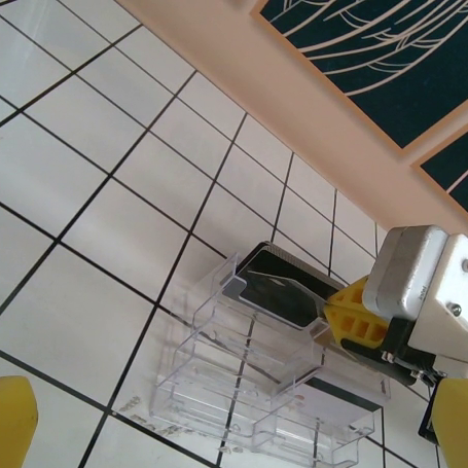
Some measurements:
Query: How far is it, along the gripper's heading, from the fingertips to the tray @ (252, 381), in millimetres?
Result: Roughly 216mm
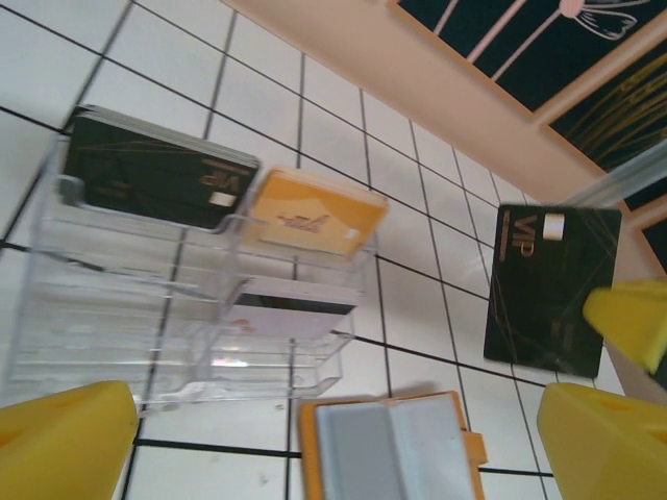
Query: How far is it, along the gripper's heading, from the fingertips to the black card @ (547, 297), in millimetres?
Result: Roughly 102mm
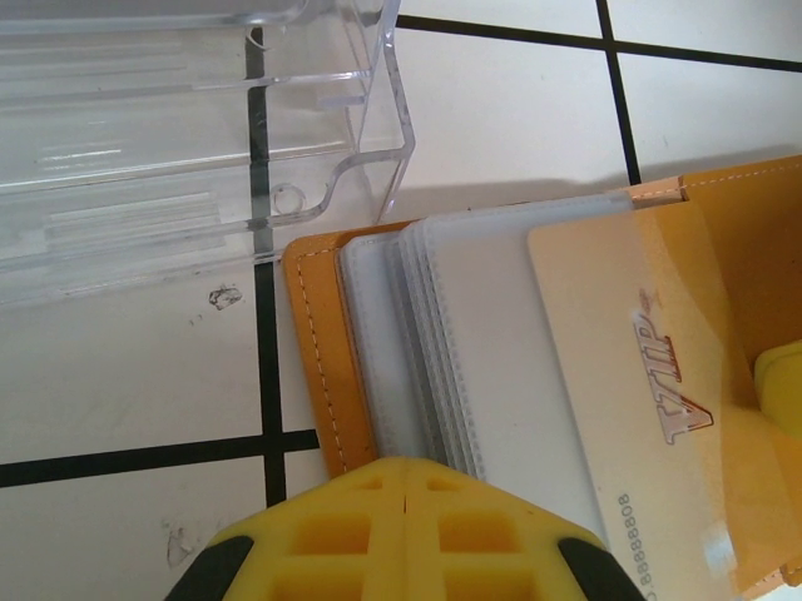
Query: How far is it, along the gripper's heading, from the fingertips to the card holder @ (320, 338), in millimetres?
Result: Roughly 18mm
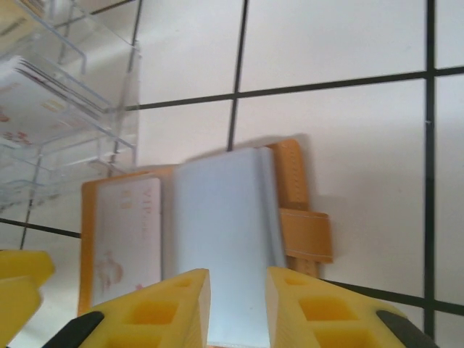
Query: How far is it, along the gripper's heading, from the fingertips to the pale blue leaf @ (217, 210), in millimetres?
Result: Roughly 59mm
